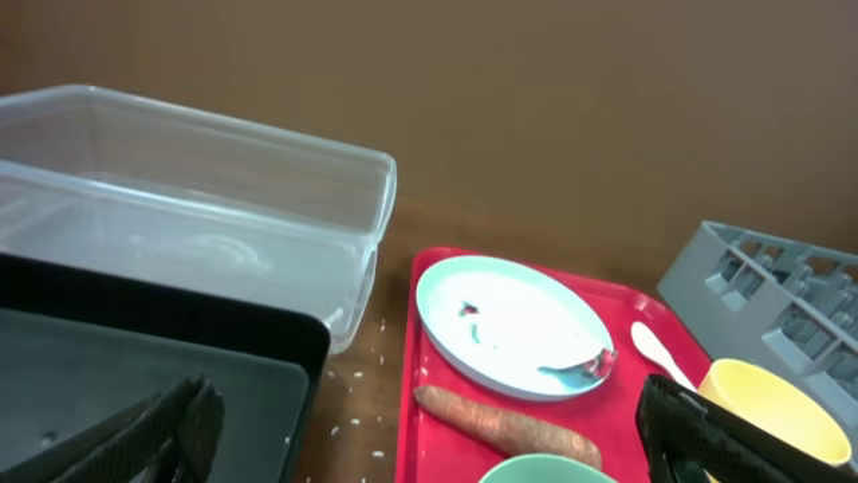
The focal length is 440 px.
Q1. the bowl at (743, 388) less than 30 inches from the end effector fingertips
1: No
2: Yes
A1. 2

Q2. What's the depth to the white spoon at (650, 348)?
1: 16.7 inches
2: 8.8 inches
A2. 1

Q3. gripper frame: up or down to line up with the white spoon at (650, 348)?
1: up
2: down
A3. 2

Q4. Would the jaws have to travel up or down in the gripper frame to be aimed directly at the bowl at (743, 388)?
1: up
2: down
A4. 2

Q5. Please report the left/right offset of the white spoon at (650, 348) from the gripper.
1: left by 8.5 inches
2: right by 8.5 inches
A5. 2

